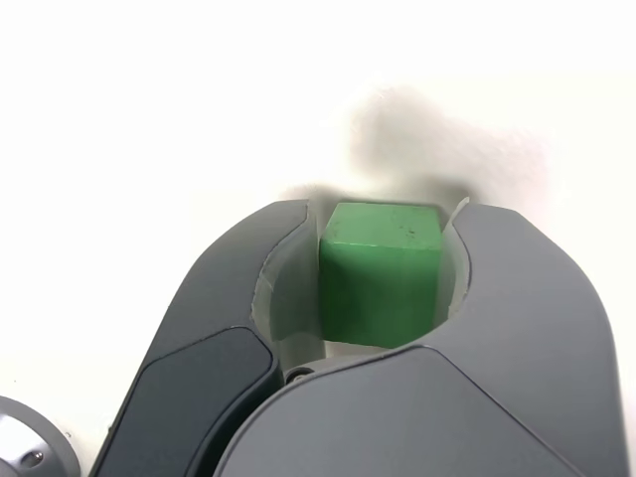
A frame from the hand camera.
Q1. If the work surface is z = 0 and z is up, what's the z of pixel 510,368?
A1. Its height is 115 millimetres.

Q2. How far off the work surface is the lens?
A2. It's 167 millimetres up.

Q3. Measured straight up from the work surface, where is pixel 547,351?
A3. Its height is 110 millimetres.

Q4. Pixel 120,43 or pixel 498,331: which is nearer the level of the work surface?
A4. It's pixel 120,43.

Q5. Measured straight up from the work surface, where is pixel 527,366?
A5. Its height is 114 millimetres.

